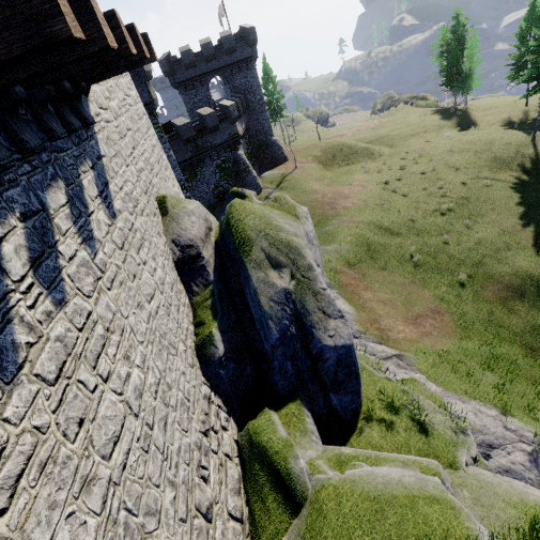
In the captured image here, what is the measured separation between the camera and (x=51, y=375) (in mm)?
3701

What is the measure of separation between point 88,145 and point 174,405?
547 cm

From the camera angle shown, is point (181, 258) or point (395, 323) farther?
point (395, 323)

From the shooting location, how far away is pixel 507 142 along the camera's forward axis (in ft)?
129

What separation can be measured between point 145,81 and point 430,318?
87.5 ft

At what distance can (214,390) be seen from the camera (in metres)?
9.21

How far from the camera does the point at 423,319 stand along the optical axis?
2153 centimetres

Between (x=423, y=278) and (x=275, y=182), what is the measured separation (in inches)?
901

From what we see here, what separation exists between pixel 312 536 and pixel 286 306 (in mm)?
5565

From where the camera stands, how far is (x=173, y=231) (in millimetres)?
10483

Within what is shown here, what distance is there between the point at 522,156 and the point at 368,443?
39.7 metres

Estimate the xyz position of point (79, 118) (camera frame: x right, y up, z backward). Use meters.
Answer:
(-3.74, 2.96, -6.83)

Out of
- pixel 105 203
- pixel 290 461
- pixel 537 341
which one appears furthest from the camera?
pixel 537 341

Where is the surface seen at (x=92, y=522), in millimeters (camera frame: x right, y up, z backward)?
(-1895, -2694, -3495)

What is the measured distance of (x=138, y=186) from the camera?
30.6 feet

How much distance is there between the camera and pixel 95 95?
8493 mm

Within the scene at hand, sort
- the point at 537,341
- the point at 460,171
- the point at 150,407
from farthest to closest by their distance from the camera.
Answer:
the point at 460,171
the point at 537,341
the point at 150,407

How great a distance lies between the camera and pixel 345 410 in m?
10.9

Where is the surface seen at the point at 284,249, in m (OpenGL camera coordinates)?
(0.46, 0.62, -10.81)

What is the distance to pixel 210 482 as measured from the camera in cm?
670

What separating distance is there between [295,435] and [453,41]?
222ft

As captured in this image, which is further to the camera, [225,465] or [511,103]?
[511,103]

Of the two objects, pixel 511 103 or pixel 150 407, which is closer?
pixel 150 407
